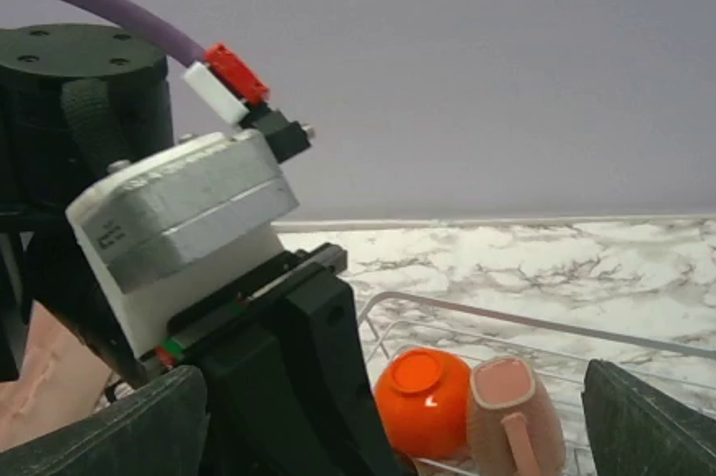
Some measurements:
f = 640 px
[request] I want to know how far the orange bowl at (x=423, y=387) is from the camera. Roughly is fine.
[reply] about 57 cm
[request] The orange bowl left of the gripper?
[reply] no
